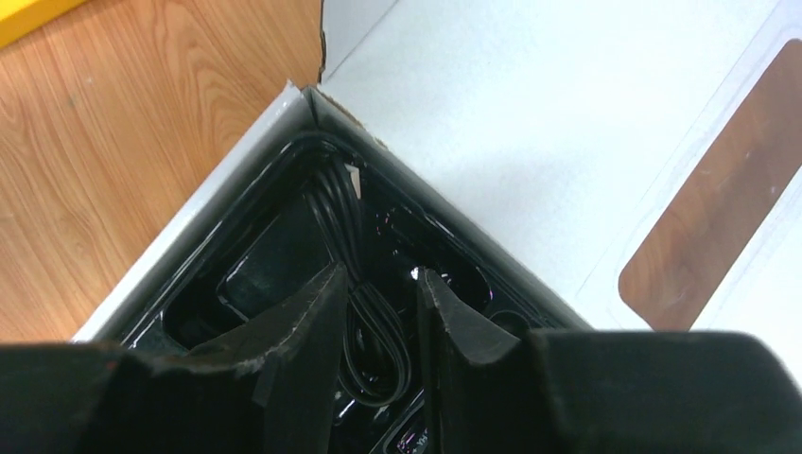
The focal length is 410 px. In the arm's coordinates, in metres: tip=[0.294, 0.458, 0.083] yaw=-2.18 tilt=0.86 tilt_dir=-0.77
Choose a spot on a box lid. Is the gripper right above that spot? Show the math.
Box lid: at (552, 106)
Where the gripper would land: (373, 266)
Offset right in the picture ≈ 0.070 m
Offset up in the picture ≈ 0.064 m
Picture right, in the arm's axes = (cos(yaw), sin(yaw)) = (cos(-2.18), sin(-2.18)) = (-0.572, -0.820)
Picture up, in the arm's axes = (-sin(yaw), cos(yaw)) = (0.820, -0.572)
Move = offset right × picture right + offset up × picture up = 0.070 × (-0.572, -0.820) + 0.064 × (0.820, -0.572) = (0.012, -0.094) m
New position = tip + move = (0.294, 0.458) + (0.012, -0.094) = (0.306, 0.364) m
Distance to move = √(0.012² + (-0.094)²) = 0.095 m
Lined up (within 0.02 m)? 0.095 ≥ 0.02, so no
